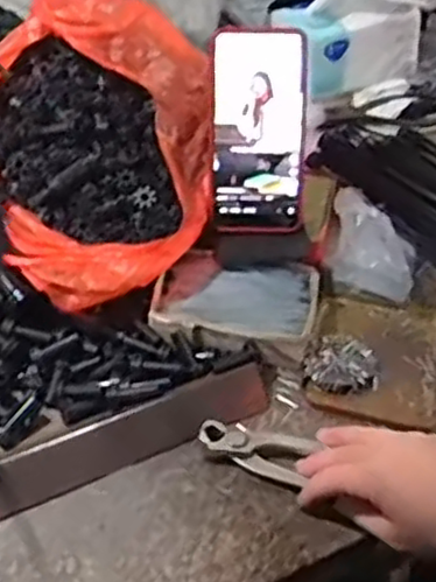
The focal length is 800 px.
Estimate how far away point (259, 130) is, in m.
0.646
